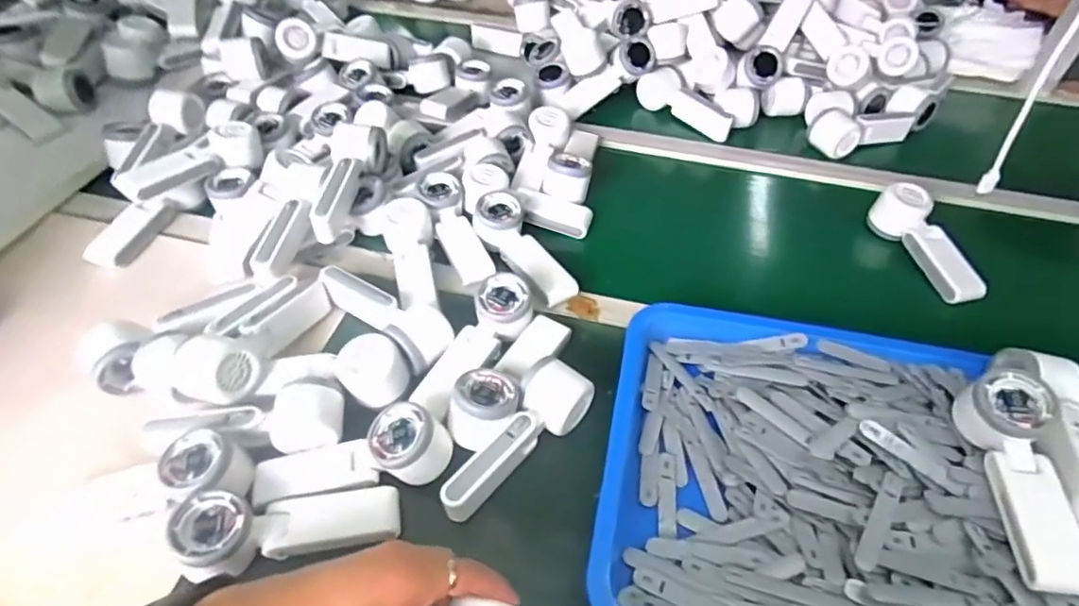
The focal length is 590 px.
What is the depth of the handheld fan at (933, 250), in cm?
71.4
